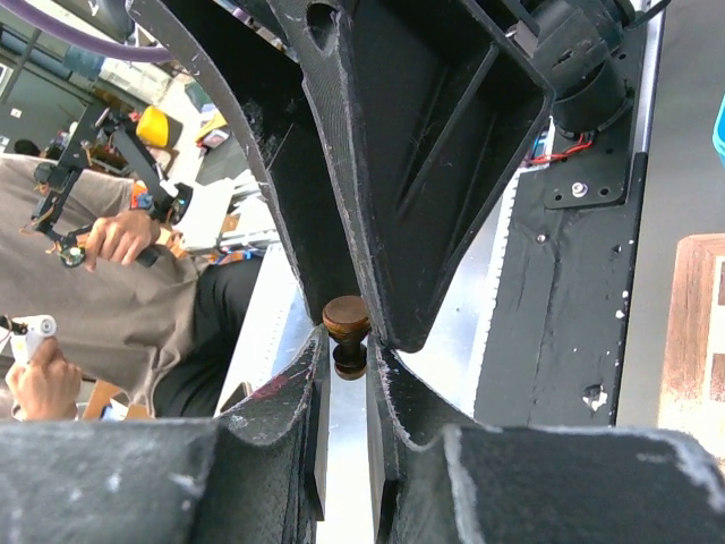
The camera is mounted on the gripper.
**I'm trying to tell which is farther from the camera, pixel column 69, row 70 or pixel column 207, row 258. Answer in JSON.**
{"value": "pixel column 69, row 70"}

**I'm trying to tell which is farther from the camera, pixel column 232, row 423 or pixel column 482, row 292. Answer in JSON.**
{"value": "pixel column 482, row 292"}

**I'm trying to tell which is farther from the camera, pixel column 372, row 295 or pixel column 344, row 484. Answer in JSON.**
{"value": "pixel column 344, row 484"}

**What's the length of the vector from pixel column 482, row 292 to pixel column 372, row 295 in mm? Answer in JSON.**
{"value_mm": 352}

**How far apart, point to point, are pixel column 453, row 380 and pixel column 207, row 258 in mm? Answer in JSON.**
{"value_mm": 846}

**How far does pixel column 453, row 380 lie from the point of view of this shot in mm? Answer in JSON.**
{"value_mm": 436}

